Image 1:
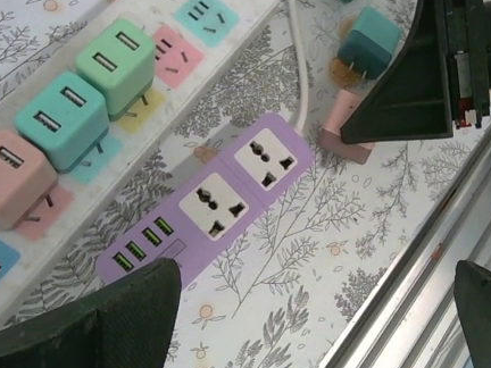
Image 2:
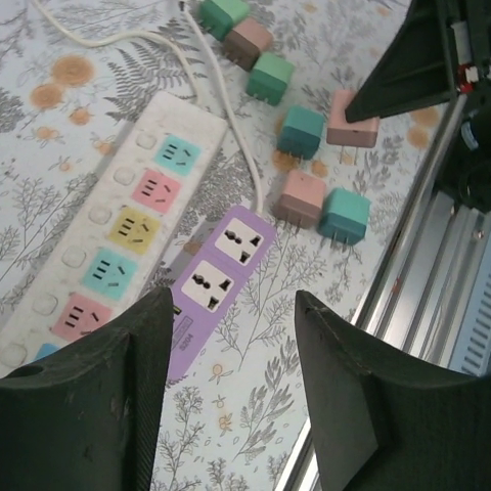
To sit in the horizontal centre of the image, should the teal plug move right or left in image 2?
left

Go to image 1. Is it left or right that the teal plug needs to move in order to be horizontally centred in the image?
right

